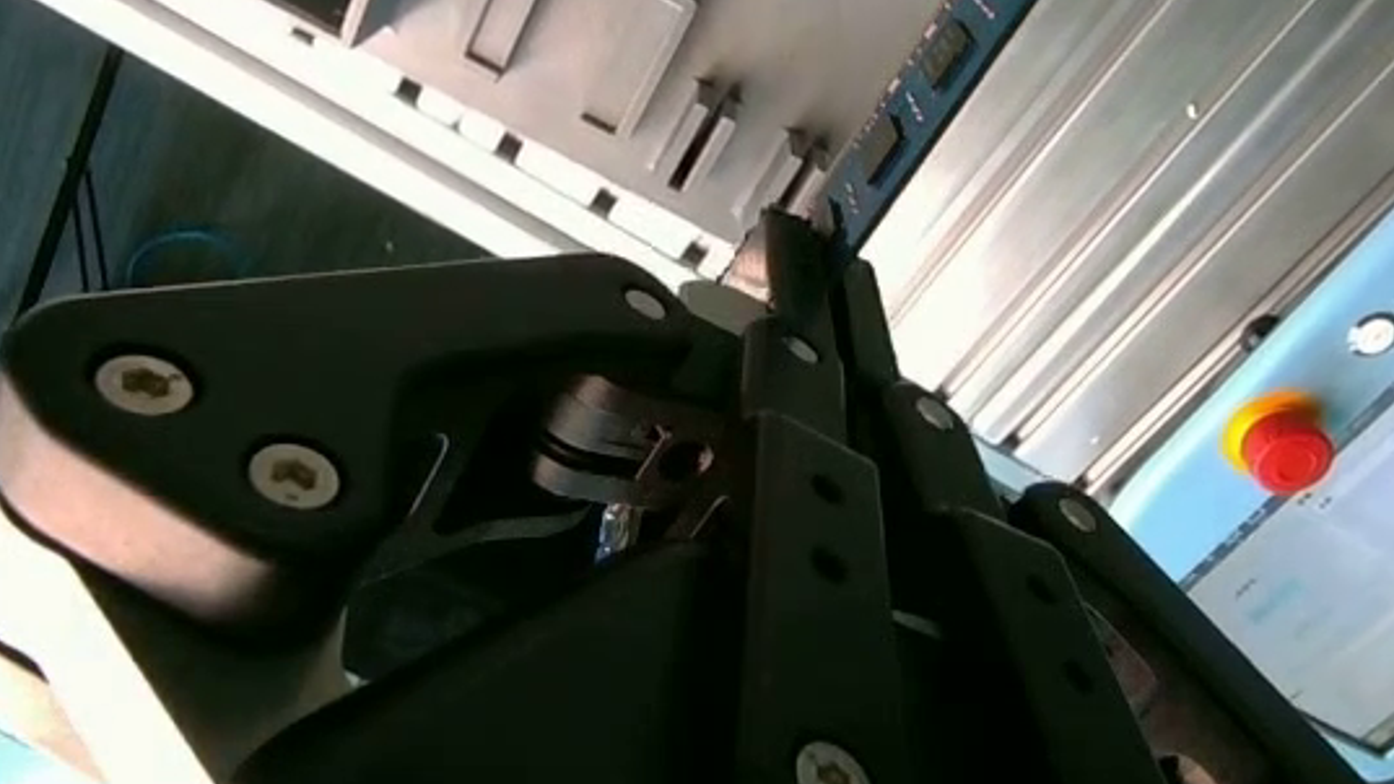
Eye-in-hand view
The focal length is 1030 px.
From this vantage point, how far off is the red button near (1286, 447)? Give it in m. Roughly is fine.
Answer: 0.36 m
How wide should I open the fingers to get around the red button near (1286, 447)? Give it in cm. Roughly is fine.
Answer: 3 cm
